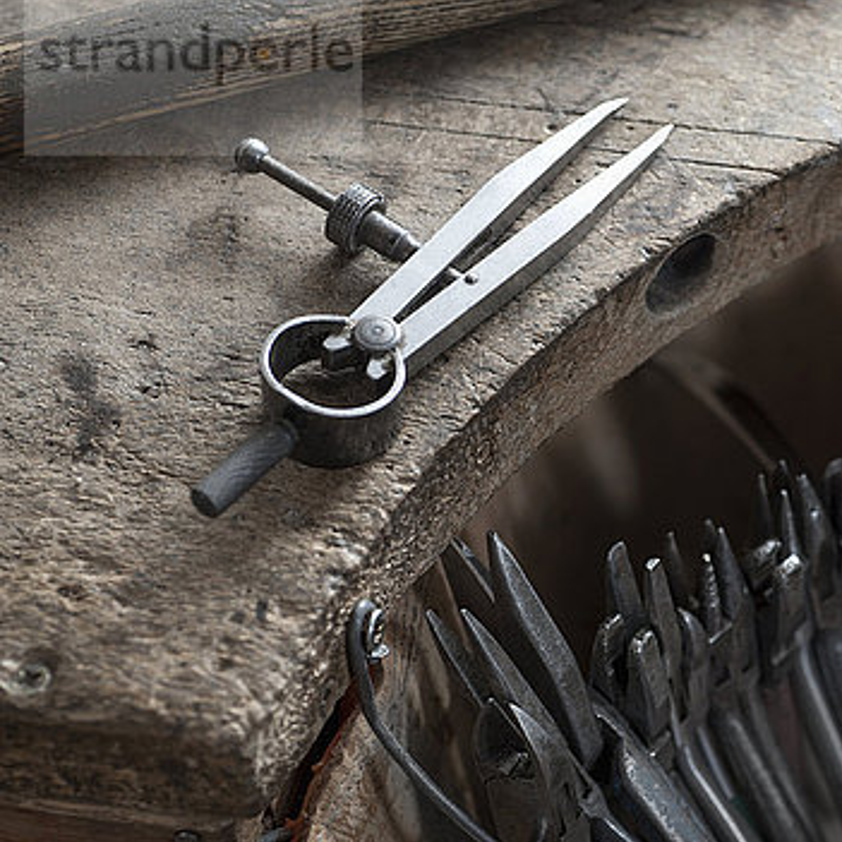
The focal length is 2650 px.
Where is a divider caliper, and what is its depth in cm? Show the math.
Position in the image: (406, 305)
Endpoints: (190, 497), (622, 104)
Size in the image = √((622 - 190)² + (497 - 104)²) = 584 px
Physical size ≈ 12.1 cm
Distance from the camera = focal length × physical size / size in the image = 2650 × 12.1 / 584 = 54.9 cm
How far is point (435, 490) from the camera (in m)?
0.547
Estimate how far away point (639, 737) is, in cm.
59.5
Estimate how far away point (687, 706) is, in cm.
61.3
